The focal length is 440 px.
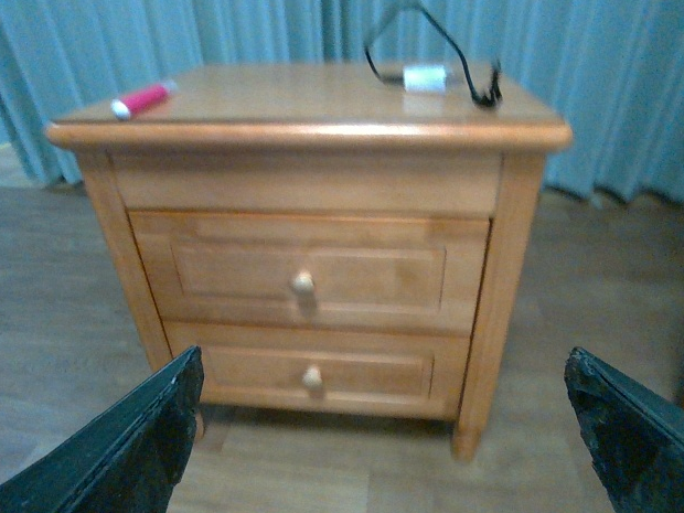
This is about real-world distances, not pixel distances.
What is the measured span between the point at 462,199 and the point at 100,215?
37.3cm

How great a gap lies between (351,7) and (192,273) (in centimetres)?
105.5

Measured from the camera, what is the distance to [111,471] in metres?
0.07

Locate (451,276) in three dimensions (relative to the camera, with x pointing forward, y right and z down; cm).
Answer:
(45.6, 11.4, 2.1)

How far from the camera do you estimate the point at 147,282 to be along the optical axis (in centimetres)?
50.3

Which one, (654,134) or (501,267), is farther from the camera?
(654,134)

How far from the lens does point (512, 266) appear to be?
1.458 feet

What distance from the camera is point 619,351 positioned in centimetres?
81.8

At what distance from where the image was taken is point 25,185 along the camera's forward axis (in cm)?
158.5

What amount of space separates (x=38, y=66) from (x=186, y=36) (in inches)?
21.45

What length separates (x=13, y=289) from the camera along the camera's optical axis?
1.03m

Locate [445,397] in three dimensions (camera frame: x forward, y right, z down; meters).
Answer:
(0.559, 0.132, 0.181)

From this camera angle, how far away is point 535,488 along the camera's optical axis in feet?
1.97

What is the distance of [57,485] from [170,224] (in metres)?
0.43

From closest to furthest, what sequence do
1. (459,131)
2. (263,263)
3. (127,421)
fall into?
(127,421)
(459,131)
(263,263)

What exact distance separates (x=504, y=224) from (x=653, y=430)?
365 mm

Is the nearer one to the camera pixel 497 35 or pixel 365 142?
pixel 365 142

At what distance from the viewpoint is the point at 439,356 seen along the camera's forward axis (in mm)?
520

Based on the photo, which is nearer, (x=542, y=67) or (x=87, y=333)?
(x=87, y=333)

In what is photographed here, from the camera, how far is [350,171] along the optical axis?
0.41 metres

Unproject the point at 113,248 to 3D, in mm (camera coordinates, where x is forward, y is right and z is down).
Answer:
(483, -253, -9)

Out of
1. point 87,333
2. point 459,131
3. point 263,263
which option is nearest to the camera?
point 459,131

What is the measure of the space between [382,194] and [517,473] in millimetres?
469
